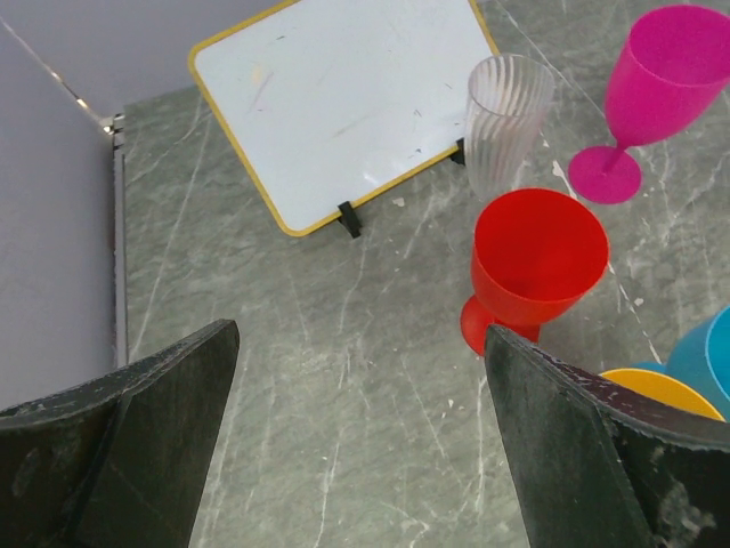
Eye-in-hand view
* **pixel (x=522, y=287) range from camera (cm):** 38.1
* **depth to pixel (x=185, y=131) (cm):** 58.1
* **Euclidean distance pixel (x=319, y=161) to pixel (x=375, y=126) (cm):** 7.0
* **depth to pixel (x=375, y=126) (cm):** 47.0
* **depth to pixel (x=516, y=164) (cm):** 33.3
